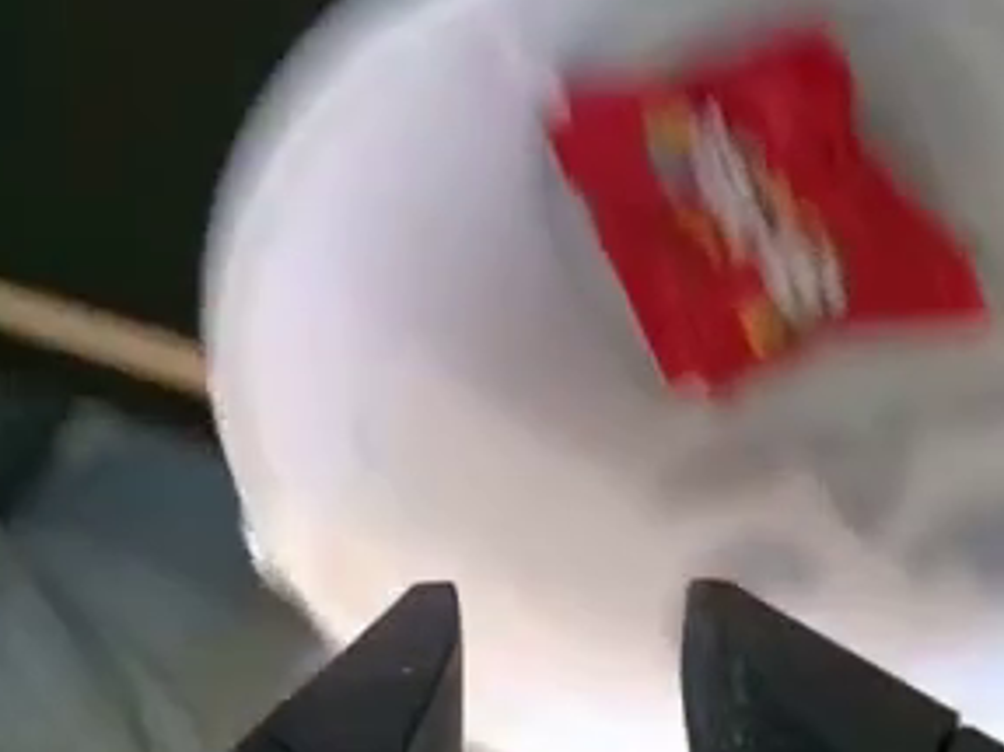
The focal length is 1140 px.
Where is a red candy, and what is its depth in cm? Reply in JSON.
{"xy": [774, 246], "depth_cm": 25.8}
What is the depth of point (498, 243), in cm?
26.7
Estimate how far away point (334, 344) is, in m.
0.20
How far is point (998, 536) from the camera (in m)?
0.23
